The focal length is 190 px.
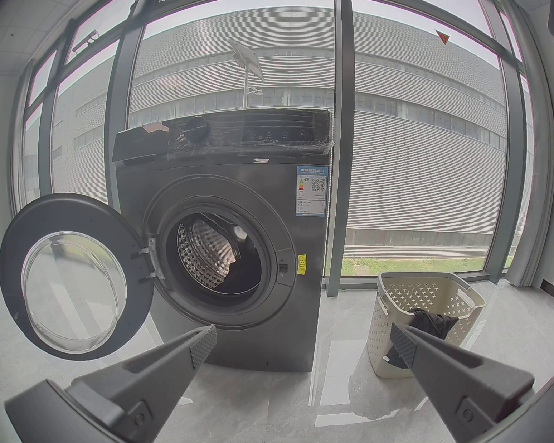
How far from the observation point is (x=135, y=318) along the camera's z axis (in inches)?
17.40

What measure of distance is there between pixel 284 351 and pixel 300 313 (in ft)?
0.599

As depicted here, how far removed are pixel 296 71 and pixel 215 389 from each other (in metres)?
1.548

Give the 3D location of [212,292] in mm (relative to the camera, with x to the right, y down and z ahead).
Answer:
(-222, 236, 594)

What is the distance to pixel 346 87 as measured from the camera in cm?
76.9

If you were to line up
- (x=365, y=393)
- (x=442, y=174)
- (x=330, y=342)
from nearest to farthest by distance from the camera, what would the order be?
(x=365, y=393) → (x=330, y=342) → (x=442, y=174)

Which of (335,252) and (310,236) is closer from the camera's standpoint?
(310,236)

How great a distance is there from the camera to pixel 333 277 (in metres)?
1.021

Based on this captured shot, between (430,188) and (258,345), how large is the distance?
4.202 feet

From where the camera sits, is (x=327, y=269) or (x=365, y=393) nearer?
(x=365, y=393)

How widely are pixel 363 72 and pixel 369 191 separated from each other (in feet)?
2.318

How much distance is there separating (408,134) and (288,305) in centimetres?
113.4

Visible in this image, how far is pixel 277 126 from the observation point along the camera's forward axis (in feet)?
1.235

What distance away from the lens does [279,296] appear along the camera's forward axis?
485 millimetres

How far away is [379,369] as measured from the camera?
49.6 centimetres

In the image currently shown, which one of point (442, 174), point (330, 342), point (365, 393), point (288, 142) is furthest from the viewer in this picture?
point (442, 174)

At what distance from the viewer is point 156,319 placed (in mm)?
573

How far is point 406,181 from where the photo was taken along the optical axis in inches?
37.66

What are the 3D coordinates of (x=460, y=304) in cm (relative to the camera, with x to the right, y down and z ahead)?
(72.0, 32.3, 48.1)

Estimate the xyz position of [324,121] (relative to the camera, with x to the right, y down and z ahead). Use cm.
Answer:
(9.7, -21.6, 36.4)

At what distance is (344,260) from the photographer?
112.8 cm

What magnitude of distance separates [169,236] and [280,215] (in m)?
0.322

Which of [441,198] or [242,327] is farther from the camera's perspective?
[441,198]
